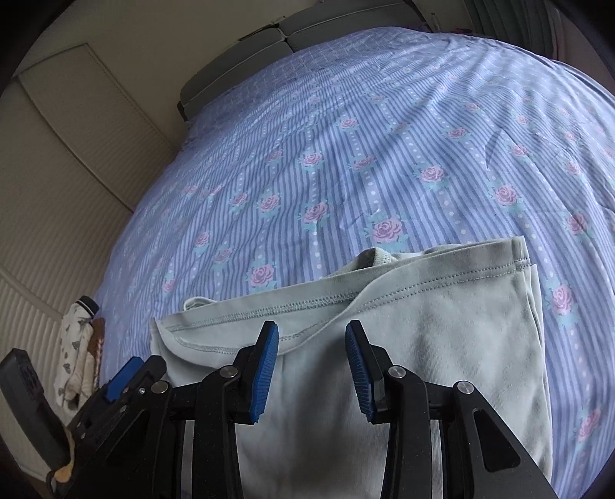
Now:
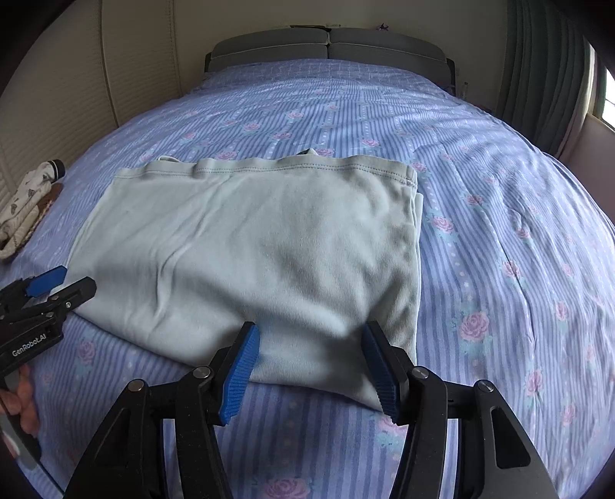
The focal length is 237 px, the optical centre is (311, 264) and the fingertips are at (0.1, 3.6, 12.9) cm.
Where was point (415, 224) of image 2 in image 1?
[539, 336]
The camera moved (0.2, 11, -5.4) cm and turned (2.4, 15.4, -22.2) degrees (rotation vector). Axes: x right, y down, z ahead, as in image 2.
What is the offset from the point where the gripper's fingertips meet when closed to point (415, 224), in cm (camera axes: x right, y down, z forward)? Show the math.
Same point in image 1: (539, 336)
Lens distortion: too large to triangulate
Estimated depth ≈ 15.4 cm
Right of the camera ≈ 7.3 cm
Down from the camera ≈ -2.8 cm
From the fingertips = (right, down, depth) − fingertips = (7.3, -2.8, 15.4) − (0.1, 3.6, 12.9) = (7.2, -6.4, 2.5) cm
Would the fingertips close on that exact spot? no
